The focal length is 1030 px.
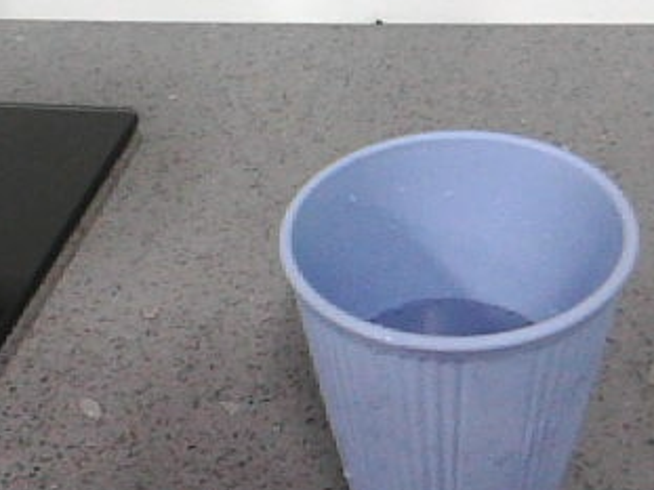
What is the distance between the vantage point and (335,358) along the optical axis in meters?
0.236

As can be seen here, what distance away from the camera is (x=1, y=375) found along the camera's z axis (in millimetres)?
372

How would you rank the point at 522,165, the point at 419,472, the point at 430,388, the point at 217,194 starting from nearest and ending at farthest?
the point at 430,388 → the point at 419,472 → the point at 522,165 → the point at 217,194

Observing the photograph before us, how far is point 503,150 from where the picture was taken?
0.276 m

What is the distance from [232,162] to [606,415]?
0.211 metres

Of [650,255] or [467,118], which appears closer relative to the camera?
[650,255]

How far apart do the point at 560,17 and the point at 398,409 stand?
1.183 feet

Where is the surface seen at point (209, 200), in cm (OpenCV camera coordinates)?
(-5.2, -1.9, 45.1)

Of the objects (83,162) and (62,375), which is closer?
(62,375)

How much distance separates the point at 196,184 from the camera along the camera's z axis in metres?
0.462

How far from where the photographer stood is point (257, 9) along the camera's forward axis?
0.573 meters

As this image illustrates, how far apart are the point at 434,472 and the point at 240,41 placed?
357 millimetres

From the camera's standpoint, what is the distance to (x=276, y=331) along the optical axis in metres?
0.381

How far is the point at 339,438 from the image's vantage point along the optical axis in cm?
26.9

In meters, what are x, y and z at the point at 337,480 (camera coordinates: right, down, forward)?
(0.003, 0.075, 0.324)

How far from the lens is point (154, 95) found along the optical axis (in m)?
0.522

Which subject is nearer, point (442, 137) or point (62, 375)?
point (442, 137)

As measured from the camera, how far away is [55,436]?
347 millimetres

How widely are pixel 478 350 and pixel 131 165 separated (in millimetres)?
296

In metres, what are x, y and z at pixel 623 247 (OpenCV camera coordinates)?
(0.066, 0.001, 0.236)

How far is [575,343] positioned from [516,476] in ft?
0.149

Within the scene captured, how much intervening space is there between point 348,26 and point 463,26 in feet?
0.199

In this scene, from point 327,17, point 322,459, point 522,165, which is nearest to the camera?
point 522,165
